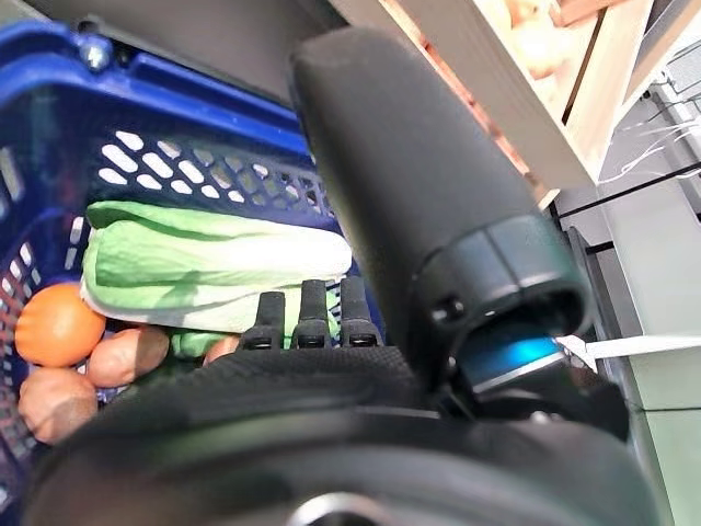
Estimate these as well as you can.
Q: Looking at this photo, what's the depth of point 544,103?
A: 13.5 in
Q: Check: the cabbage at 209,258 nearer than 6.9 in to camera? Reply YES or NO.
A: NO
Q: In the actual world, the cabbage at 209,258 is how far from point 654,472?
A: 73.0 in
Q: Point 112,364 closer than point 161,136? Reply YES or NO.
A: NO
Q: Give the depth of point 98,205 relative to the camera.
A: 11.2 in
